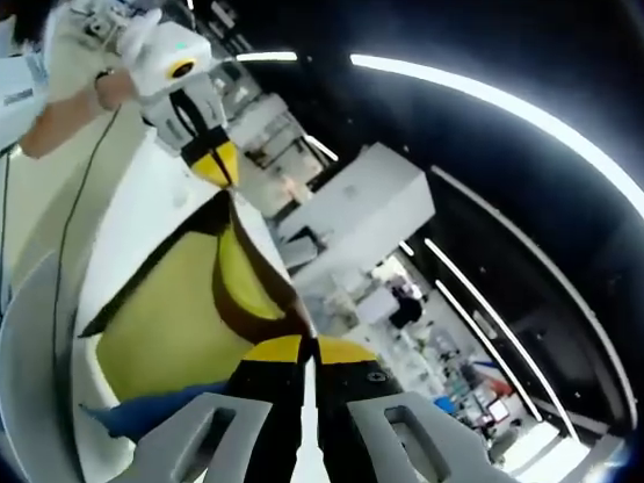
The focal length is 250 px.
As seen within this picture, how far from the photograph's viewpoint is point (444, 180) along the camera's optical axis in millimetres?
2873

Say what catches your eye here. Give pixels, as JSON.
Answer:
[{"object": "brown strap", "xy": [247, 322]}]

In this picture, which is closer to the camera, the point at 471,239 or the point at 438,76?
the point at 438,76

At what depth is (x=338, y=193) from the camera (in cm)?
351.5

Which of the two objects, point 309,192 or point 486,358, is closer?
point 309,192

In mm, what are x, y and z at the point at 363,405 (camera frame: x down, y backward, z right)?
(46, -57, 12)

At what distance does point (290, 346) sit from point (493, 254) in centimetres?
399.6

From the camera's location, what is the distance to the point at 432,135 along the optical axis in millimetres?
2590

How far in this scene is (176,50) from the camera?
0.127 meters

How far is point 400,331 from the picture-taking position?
4429 millimetres

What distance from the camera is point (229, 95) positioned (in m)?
4.968

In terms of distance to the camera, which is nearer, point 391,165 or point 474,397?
point 391,165

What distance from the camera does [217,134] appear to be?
220mm

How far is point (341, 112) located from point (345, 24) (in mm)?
1906

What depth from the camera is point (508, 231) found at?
2.406m

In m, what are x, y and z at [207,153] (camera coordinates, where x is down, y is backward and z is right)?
(-0.087, -0.217, -0.115)

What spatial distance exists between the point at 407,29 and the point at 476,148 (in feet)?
4.598

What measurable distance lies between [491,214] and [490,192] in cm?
26.0
